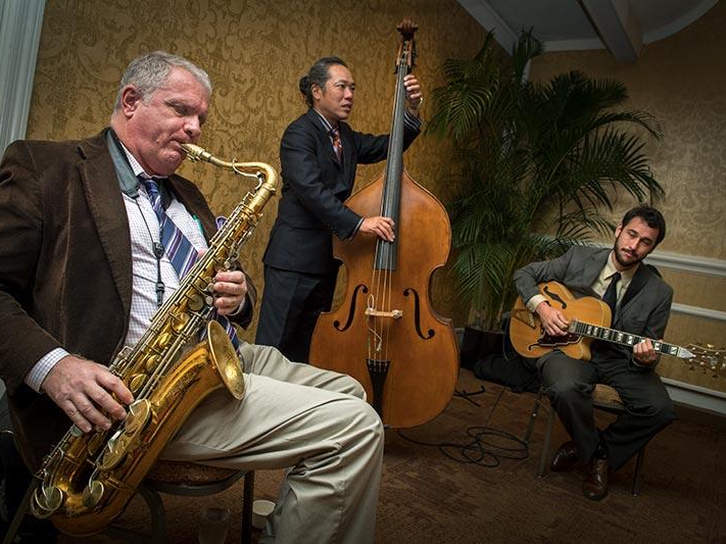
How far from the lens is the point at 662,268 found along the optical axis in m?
4.40

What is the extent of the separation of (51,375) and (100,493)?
0.25 meters

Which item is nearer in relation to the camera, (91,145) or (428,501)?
(91,145)

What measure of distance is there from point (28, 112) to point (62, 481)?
4.45 feet

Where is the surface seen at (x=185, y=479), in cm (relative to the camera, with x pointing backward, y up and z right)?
(-119, -43, -37)

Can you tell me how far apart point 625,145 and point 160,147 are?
3.82 meters

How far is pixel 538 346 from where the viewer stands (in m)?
2.70

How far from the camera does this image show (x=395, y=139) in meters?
2.29

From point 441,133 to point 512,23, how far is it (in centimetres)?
155

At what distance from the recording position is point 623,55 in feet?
14.8

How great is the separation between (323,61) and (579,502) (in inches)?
84.4

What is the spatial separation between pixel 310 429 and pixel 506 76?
4.49 m

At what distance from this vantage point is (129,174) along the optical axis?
4.44ft

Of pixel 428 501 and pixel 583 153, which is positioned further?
pixel 583 153

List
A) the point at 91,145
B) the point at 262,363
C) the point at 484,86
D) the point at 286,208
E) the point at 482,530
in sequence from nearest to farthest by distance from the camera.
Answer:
the point at 91,145 → the point at 262,363 → the point at 482,530 → the point at 286,208 → the point at 484,86

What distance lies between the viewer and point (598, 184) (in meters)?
4.34

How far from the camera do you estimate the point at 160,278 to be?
1.34 m

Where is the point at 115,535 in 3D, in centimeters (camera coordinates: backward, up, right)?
(-122, -56, -53)

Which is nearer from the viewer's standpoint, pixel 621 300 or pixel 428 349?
pixel 428 349

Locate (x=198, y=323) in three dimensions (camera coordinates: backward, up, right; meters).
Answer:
(-1.36, -0.12, -0.39)

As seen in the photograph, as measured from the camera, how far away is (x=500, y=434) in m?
3.03

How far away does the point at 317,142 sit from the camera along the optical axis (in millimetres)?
2384

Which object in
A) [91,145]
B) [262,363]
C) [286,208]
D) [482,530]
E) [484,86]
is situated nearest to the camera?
[91,145]
